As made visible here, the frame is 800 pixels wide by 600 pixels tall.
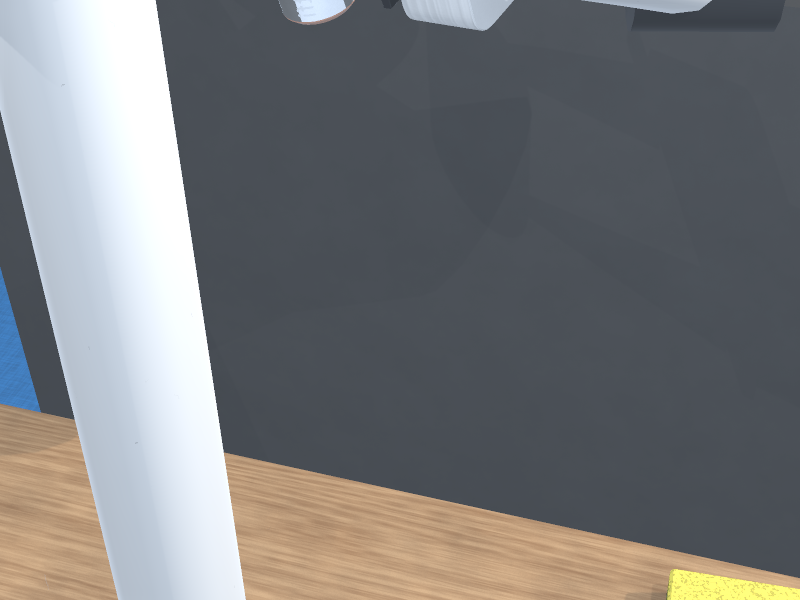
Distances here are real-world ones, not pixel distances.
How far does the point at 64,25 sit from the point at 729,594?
0.548 metres

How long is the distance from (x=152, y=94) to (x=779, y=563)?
3.143 feet

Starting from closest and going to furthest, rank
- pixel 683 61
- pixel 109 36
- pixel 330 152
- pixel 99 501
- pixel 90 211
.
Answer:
pixel 109 36
pixel 90 211
pixel 99 501
pixel 683 61
pixel 330 152

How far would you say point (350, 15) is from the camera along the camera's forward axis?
98.1 cm

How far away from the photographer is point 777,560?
1194 mm

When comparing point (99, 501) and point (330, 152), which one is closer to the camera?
point (99, 501)

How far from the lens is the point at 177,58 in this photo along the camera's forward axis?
3.467 feet

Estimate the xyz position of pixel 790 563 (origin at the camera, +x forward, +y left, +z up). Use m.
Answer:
(1.192, -0.363, -0.245)

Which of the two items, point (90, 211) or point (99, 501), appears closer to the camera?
point (90, 211)

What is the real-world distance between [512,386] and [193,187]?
0.338m

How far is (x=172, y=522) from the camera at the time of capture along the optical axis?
494mm

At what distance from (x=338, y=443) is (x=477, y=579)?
497 mm

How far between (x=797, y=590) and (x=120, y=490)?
45.0cm

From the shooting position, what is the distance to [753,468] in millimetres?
1134

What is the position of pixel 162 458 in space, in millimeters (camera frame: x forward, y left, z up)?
(474, 88, -59)

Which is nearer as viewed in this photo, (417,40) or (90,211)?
(90,211)

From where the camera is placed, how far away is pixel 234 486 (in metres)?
0.870

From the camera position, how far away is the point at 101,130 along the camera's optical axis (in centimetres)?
39.1

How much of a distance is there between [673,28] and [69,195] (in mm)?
385

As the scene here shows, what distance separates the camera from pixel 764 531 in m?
1.177

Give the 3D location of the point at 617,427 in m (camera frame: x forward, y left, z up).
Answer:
(1.155, -0.196, -0.115)

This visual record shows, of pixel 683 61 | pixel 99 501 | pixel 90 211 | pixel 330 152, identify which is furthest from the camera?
pixel 330 152

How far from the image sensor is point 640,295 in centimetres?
105.7
